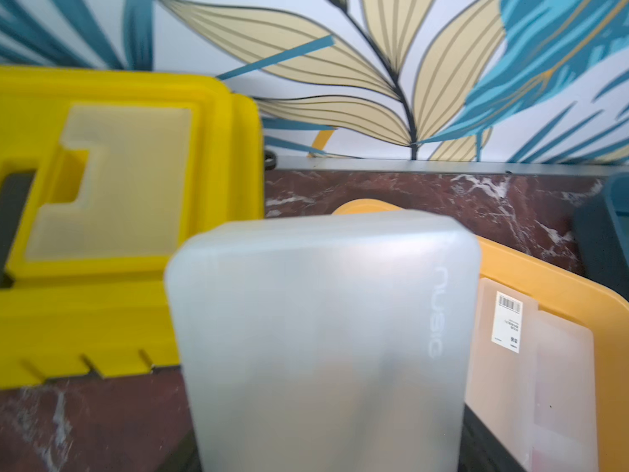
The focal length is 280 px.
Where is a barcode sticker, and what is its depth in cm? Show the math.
Location: (505, 336)
Endpoints: (504, 347), (510, 297)
Apparent span = √((510 − 504)² + (347 − 297)²) = 50 px
True span ≈ 5.3 cm
Depth = focal length × true span ÷ apparent span = 280 × 5.3 ÷ 50 = 29.7 cm
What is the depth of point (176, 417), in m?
0.267
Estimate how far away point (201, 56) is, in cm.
28.3
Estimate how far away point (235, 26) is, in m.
0.264
